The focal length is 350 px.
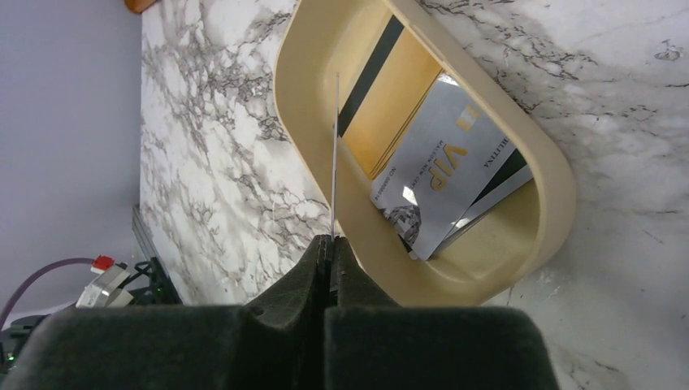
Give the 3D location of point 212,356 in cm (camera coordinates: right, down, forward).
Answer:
(-1.2, 1.4, 3.0)

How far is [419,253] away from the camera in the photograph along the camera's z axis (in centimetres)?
19.5

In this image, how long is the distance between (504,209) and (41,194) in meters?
0.88

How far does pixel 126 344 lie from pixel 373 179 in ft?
0.64

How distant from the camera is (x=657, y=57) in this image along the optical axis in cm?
12.4

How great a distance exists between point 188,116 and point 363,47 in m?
0.36

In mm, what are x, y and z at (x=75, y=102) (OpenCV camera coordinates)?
(-523, -182, 673)

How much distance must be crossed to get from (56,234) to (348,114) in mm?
833

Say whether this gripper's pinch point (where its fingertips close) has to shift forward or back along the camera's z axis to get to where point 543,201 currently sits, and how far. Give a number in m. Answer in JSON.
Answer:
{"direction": "back", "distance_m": 0.034}

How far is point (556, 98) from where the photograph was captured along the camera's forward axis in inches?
5.87

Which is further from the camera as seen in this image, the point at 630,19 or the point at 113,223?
the point at 113,223

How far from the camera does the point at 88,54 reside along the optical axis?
0.65 metres

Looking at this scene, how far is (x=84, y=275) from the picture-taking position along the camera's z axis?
833 millimetres

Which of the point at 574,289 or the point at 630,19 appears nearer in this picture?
the point at 630,19

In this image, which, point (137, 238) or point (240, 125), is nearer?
point (240, 125)

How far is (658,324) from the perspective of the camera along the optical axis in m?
0.13

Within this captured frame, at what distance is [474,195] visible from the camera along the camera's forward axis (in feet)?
0.56

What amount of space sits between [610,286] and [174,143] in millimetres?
574

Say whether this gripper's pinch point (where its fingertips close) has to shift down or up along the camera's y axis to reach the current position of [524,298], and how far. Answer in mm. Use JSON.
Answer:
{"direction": "down", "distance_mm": 29}

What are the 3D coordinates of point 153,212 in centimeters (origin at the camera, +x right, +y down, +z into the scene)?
(-38.6, 3.1, 69.8)

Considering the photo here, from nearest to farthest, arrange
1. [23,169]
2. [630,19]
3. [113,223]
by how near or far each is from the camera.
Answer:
[630,19] → [23,169] → [113,223]

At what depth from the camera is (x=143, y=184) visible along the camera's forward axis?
74.4 centimetres

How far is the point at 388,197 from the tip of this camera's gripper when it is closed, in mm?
69

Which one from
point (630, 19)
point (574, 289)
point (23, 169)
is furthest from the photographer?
point (23, 169)

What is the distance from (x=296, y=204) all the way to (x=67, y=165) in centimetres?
66.9

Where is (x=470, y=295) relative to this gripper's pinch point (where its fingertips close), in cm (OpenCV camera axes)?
(6.7, 3.0, 2.6)

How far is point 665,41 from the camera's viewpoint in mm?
122
